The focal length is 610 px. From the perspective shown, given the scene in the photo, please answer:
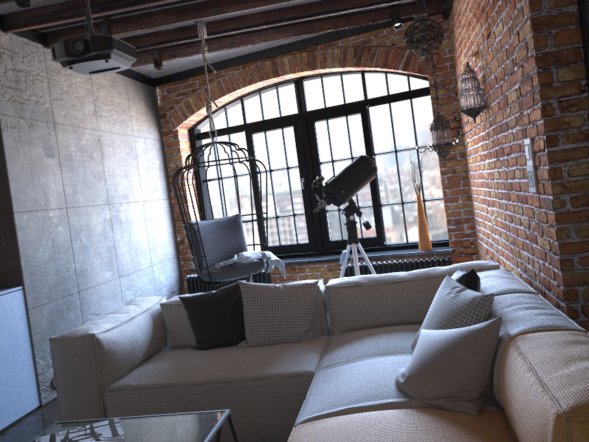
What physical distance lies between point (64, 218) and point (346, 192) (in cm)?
227

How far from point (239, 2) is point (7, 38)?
167 cm

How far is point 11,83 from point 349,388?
3287mm

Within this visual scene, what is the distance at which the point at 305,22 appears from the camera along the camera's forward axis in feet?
17.7

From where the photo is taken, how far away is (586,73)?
2.52 metres

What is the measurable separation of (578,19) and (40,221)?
3664mm

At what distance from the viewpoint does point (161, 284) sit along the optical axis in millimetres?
6447

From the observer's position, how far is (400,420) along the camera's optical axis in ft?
6.77

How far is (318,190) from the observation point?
6452 millimetres

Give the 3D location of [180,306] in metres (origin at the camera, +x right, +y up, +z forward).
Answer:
(-0.71, -0.53, 3.79)

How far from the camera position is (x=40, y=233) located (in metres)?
4.38

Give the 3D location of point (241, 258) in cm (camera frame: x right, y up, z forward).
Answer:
(-43, -31, 494)

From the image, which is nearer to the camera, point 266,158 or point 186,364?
point 186,364

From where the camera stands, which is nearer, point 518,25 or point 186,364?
point 518,25

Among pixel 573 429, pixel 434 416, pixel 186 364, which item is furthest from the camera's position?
pixel 186 364

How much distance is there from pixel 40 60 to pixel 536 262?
12.6 ft

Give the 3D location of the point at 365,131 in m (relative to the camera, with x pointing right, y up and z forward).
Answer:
(0.72, 0.90, 6.15)

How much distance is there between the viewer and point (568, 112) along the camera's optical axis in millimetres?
2558

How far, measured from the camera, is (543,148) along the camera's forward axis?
263cm

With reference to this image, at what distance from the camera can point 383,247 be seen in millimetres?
6127

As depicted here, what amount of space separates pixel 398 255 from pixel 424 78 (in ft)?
5.60

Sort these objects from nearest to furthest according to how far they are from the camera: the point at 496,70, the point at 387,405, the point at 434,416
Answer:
1. the point at 434,416
2. the point at 387,405
3. the point at 496,70

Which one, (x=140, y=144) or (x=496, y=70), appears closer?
(x=496, y=70)
